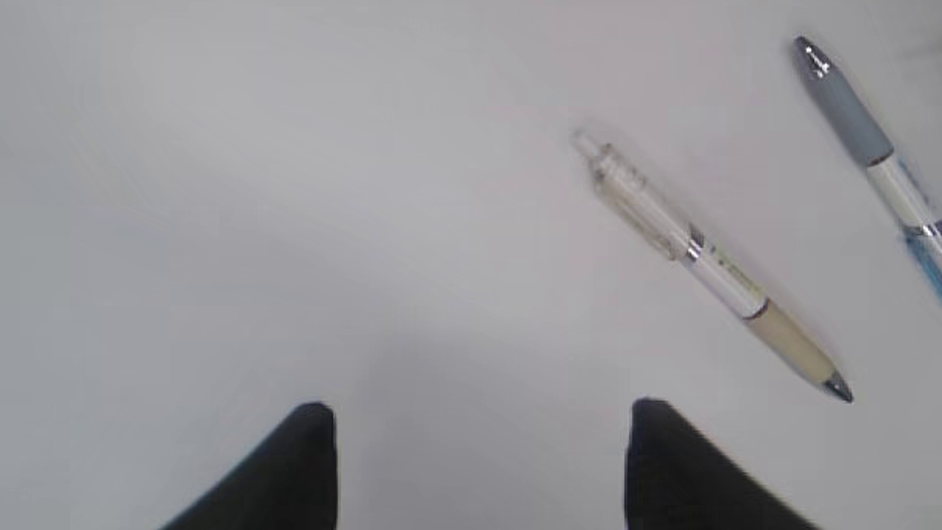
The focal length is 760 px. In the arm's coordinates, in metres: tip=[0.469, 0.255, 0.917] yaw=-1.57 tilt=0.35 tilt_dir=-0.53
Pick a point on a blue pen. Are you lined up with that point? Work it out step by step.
Blue pen: pixel (930, 240)
Spot straight below the gripper: (398, 312)
Gap right in the picture: about 0.207 m
Gap up in the picture: about 0.026 m
Picture right, in the arm's axes = (cos(yaw), sin(yaw)) = (cos(-1.57), sin(-1.57)) = (0.001, -1.000)
Picture up, in the arm's axes = (-sin(yaw), cos(yaw)) = (1.000, 0.001)
Move = gap right * picture right + gap up * picture up = 0.207 * (0.001, -1.000) + 0.026 * (1.000, 0.001) = (0.026, -0.207) m
New position = tip + move = (0.469, 0.255) + (0.026, -0.207) = (0.495, 0.048) m
Distance to move = sqrt(0.026^2 + (-0.207)^2) = 0.209 m
Lined up (within 0.02 m)? 0.209 >= 0.02, so no
